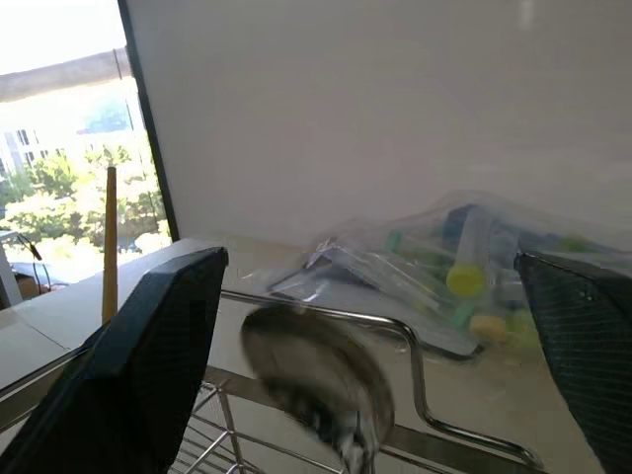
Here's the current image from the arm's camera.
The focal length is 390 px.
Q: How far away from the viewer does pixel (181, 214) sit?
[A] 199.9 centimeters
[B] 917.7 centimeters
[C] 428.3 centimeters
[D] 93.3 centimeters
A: [D] 93.3 centimeters
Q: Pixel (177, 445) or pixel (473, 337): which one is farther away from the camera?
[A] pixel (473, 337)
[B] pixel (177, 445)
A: [A] pixel (473, 337)
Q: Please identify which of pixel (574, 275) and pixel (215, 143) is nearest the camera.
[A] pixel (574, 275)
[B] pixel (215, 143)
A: [A] pixel (574, 275)
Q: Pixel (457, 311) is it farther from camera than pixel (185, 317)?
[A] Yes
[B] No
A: [A] Yes
